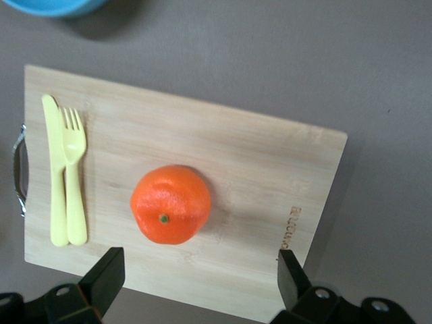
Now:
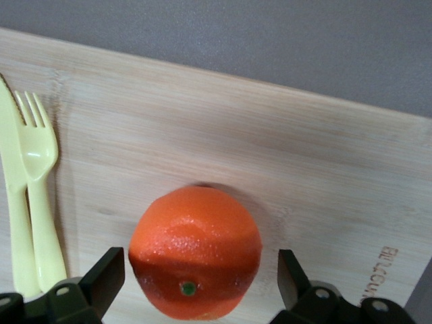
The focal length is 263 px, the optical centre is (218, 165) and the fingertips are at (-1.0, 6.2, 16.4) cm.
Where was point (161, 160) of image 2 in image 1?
[151, 151]
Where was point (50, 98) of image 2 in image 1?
[83, 112]
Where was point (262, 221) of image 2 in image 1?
[215, 190]
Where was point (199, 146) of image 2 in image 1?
[175, 142]
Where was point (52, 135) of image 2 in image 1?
[83, 135]
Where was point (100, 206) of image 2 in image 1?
[111, 181]
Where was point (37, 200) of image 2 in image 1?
[71, 176]
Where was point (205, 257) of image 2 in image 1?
[174, 201]
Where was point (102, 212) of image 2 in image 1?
[112, 185]
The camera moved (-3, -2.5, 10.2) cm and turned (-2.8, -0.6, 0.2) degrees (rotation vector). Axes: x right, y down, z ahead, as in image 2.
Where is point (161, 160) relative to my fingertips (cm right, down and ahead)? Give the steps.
Same point in image 1: (151, 151)
Lens distortion: small
Corrected for the turn = (151, 151) rotated by (2.8, 0.6, -0.2) degrees = (154, 138)
Shift in y = 138 − 160 = -22 px
Pixels from centre = 138 − 165 = -27 px
Depth = (focal length × move down − pixels from centre × move ahead) / shift = (263 × (-2.5) − (-27) × 10.2) / (-22) = (-657.5 − (-275.4)) / (-22) = -382.1 / (-22) = 17.4 cm
Right of the camera = (x − centre x) × depth / focal length = (161 − 218) × 17.4 / 263 = -3.8 cm
Down from the camera = (y − centre y) × depth / focal length = (160 − 165) × 17.4 / 263 = -0.3 cm
Offset = (right, down, depth) − fingertips = (-3.8, -0.3, 17.4) − (-1.0, 6.2, 16.4) = (-2.8, -6.5, 1.0) cm
Between the fingers? no
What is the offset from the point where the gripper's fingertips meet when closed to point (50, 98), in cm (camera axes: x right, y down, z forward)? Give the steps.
Same point in image 1: (83, 112)
Lens distortion: small
Corrected for the turn = (83, 112) rotated by (2.8, 0.6, -0.2) degrees = (85, 99)
Shift in x = 85 − 50 = 35 px
Pixels from centre = 85 − 218 = -133 px
Depth = (focal length × move right − pixels from centre × move ahead) / shift = (263 × (-3) − (-133) × 10.2) / 35 = (-789 − (-1356.6)) / 35 = 567.6 / 35 = 16.2 cm
Right of the camera = (x − centre x) × depth / focal length = (50 − 218) × 16.2 / 263 = -10.3 cm
Down from the camera = (y − centre y) × depth / focal length = (98 − 165) × 16.2 / 263 = -4.1 cm
Offset = (right, down, depth) − fingertips = (-10.3, -4.1, 16.2) − (-1.0, 6.2, 16.4) = (-9.3, -10.3, -0.2) cm
Between the fingers? no
